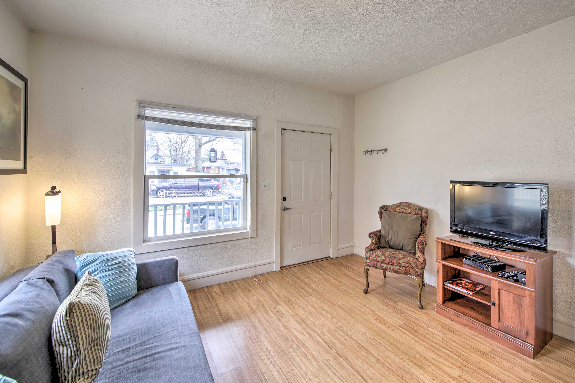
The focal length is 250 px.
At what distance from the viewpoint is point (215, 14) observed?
198cm

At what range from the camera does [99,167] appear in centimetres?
240

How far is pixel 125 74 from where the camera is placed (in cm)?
249

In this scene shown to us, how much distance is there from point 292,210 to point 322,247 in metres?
0.80

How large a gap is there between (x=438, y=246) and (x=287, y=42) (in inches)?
96.0

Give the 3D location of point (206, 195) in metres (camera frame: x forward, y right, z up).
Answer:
(2.97, -0.96, -0.05)

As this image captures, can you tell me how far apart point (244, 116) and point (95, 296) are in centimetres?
236

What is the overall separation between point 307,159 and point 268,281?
69.6 inches

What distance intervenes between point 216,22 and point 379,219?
301cm

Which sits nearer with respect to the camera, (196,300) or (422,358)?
(422,358)

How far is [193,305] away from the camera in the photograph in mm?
2514

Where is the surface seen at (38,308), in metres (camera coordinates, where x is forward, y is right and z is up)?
(1.10, -1.09, -0.52)

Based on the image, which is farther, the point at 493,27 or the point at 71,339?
the point at 493,27

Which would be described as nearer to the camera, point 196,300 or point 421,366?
point 421,366

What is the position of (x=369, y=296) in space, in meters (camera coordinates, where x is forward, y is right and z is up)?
(2.71, 0.89, -1.13)

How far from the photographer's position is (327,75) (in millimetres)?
3186

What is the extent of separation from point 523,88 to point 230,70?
9.72 ft

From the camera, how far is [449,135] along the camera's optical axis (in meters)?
2.82

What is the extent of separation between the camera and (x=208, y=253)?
2.95 metres

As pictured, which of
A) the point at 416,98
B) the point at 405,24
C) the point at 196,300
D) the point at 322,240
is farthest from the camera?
the point at 322,240

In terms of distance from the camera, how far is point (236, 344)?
1.95m

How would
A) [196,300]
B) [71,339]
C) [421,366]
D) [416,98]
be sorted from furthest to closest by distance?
[416,98] > [196,300] > [421,366] > [71,339]

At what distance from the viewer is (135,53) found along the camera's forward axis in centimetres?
254
